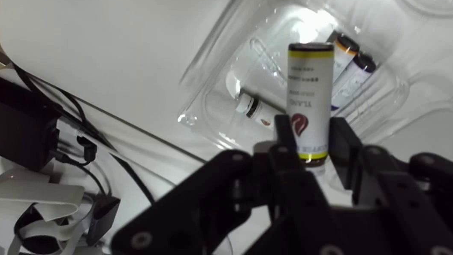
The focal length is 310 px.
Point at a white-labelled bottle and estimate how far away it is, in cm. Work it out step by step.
Position in the image: (309, 96)
Edge pixels: (286, 104), (330, 105)
Apparent span = √((330 − 286)² + (105 − 104)²) = 44 px
Physical span ≈ 2.3 cm
Distance from the camera = focal length × physical span ÷ apparent span = 310 × 2.3 ÷ 44 = 16.2 cm
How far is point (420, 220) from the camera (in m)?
0.081
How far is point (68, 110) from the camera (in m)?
0.469
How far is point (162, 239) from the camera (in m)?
0.081
